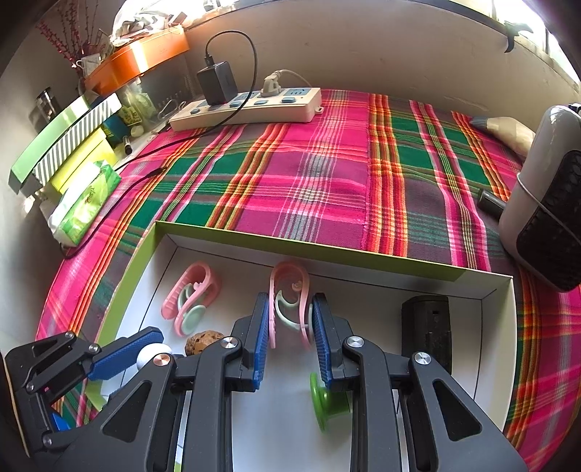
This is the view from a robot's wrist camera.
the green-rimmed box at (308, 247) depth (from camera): 114 mm.
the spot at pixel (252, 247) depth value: 131 mm.
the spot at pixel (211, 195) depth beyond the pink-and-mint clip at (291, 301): 77 mm.
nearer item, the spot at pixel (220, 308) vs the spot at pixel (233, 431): The spot at pixel (233, 431).
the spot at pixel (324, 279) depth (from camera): 134 mm.
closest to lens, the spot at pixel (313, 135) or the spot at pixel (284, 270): The spot at pixel (284, 270).
